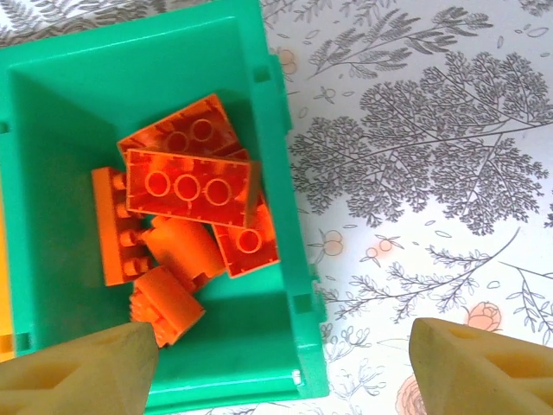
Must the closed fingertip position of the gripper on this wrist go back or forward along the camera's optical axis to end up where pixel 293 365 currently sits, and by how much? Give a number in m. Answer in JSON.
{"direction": "forward", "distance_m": 0.062}

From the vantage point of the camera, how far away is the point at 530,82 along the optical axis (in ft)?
0.634

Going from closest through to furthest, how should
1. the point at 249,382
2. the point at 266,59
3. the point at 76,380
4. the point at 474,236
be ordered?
the point at 76,380 < the point at 266,59 < the point at 249,382 < the point at 474,236

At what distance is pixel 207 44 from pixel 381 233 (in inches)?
5.34

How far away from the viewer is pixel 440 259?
193mm

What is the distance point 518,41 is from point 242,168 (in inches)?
7.05

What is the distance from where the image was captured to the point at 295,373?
15.3 cm

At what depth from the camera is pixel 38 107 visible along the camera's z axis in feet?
0.503

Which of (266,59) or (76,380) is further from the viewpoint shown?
(266,59)

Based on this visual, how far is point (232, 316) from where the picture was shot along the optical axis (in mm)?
201

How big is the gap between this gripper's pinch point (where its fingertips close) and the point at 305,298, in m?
0.032

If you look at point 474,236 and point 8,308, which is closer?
point 8,308

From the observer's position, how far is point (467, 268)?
0.191m

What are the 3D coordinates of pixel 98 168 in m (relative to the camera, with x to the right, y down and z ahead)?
(-0.103, -0.022, 0.190)

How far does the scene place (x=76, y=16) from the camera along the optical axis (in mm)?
229

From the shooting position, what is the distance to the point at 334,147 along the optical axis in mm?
204

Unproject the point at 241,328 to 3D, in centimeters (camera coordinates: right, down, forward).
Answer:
(-2.2, 7.2, 19.9)

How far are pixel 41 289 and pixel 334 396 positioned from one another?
161 millimetres

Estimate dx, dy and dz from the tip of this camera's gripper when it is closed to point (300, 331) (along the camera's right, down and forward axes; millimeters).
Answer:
(7, 10, 30)

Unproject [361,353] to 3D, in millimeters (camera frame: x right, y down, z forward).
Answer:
(48, 84, 194)

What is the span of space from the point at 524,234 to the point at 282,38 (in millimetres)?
185

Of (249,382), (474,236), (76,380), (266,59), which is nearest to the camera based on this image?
(76,380)

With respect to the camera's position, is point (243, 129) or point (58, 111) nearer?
point (58, 111)

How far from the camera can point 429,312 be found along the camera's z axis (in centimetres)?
19.2

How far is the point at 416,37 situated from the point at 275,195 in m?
0.150

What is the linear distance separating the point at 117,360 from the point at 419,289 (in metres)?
0.167

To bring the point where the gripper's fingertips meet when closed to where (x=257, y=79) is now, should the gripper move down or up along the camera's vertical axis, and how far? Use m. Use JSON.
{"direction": "up", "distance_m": 0.085}
